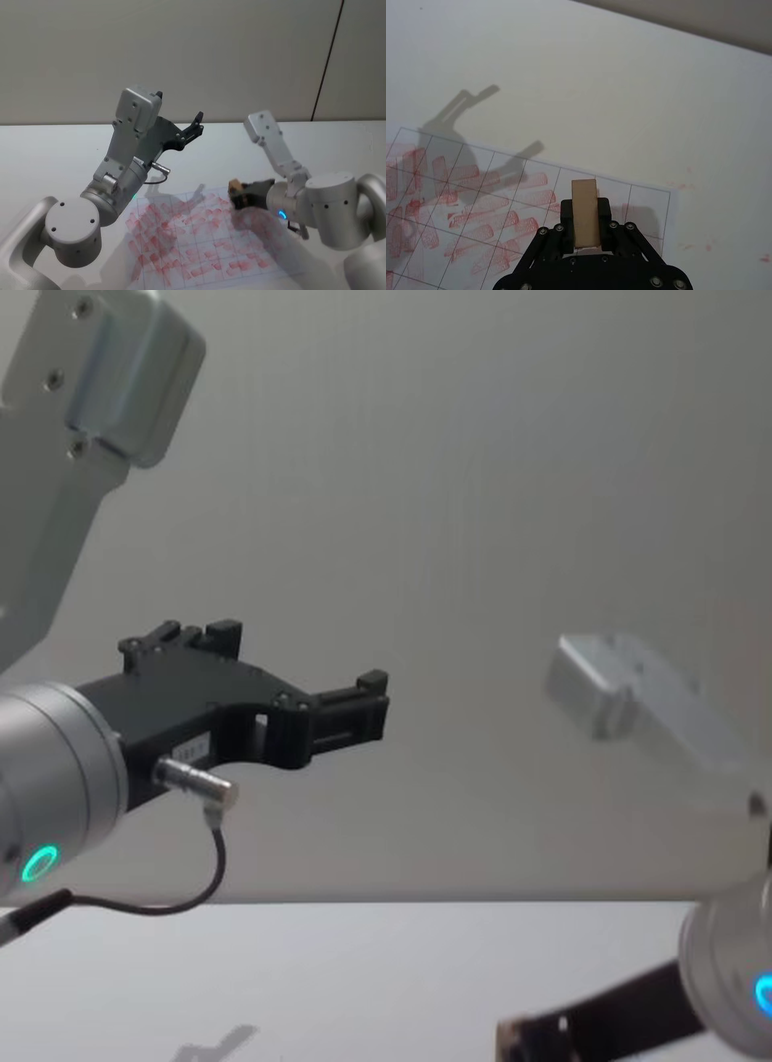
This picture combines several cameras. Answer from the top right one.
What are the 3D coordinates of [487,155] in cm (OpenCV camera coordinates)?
(-8.9, 1.0, 23.5)

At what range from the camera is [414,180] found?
22.9 centimetres

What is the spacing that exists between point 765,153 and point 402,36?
417 millimetres

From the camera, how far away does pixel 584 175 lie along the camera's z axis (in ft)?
0.731

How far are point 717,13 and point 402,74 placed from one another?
352 millimetres

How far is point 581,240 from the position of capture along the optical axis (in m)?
0.152

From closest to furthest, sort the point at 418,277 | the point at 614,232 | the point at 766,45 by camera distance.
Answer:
the point at 614,232
the point at 418,277
the point at 766,45

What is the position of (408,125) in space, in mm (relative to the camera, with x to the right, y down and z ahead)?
(-180, -21, 250)

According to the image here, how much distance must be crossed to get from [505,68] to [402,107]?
0.393ft

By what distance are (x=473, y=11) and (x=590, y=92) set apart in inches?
7.47

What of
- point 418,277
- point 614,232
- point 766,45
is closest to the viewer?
point 614,232

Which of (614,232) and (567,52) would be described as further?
(567,52)

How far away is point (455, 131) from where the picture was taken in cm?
24.9

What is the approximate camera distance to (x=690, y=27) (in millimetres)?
271

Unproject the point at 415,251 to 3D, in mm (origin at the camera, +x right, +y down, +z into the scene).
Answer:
(-141, 94, 206)

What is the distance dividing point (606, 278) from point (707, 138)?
7.18 inches

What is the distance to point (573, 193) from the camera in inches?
6.57

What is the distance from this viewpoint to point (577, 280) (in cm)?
10.1

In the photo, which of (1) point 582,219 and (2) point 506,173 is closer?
(1) point 582,219

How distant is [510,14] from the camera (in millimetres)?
290

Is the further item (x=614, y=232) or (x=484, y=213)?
(x=484, y=213)

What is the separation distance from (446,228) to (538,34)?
227 mm

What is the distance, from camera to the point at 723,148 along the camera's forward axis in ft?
0.737
